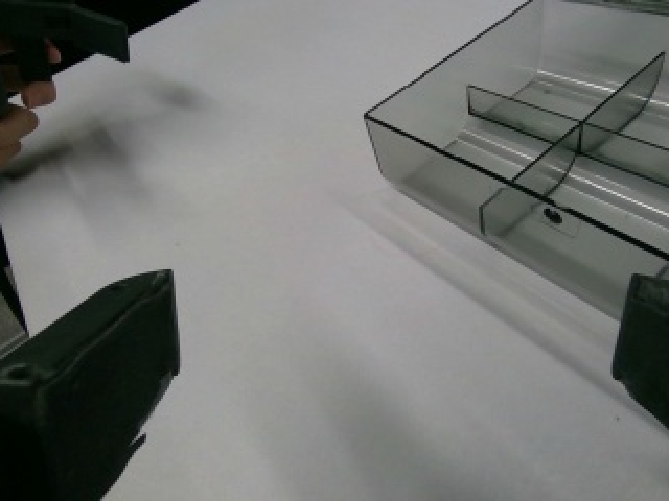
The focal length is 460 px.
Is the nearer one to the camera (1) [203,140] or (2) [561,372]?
(2) [561,372]

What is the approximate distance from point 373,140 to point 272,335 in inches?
3.70

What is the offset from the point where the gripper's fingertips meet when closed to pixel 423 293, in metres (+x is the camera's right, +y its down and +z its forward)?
(0.023, 0.010, 0.067)

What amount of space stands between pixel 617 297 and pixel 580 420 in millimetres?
40

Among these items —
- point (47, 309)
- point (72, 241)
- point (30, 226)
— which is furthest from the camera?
point (30, 226)

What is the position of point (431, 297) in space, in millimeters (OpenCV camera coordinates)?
(38, 18, 177)

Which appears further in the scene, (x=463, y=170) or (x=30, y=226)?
(x=30, y=226)

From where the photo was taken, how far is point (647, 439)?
125 millimetres

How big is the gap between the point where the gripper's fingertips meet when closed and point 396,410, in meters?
0.063

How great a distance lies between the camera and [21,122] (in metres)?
0.317

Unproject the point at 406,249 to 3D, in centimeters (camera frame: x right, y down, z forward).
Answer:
(3.1, 0.0, 19.6)

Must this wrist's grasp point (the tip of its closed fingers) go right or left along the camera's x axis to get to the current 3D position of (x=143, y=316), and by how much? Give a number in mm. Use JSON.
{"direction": "left", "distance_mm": 43}

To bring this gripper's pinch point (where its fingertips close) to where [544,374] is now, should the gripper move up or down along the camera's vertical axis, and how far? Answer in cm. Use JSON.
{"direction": "down", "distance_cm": 3.4}

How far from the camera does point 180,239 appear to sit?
0.248 metres

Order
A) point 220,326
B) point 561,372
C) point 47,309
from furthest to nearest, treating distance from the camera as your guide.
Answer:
point 47,309 → point 220,326 → point 561,372

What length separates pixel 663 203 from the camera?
17.0 centimetres

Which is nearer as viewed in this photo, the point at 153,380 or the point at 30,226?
the point at 153,380

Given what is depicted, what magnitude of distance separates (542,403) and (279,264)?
12.5 cm

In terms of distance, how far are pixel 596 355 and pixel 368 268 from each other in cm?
9.1

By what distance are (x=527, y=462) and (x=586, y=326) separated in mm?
50

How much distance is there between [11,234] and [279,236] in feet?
0.655

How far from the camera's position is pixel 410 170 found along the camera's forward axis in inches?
7.45

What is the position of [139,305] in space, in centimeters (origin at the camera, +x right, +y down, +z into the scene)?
(-3.1, 0.9, 7.3)

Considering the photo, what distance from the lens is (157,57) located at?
0.450 m

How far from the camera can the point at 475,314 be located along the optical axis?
0.546 ft

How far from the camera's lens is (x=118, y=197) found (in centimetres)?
29.6

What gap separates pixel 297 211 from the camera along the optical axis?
0.235 m
